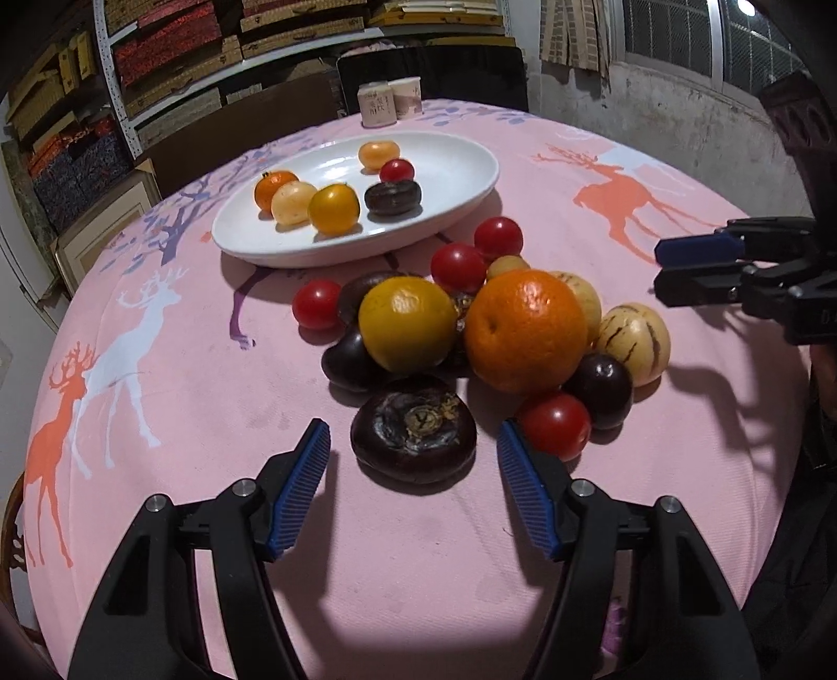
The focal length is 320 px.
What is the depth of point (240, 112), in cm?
91.8
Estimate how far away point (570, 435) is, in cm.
9.9
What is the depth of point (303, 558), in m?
0.099
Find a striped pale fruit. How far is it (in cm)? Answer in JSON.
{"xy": [634, 343], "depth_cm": 11.5}
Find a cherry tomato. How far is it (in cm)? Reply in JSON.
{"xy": [396, 170], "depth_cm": 25.4}
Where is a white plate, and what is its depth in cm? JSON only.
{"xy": [461, 157], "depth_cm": 28.1}
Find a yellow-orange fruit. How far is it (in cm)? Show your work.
Position in the image: (408, 325)
Opposite edges: (389, 277), (429, 369)
Apparent size = sqrt((429 - 389)^2 + (369 - 277)^2) = 100 px
Physical size: about 3.7 cm
Depth = focal length * physical size / apparent size = 320 * 3.7 / 100 = 11.8 cm
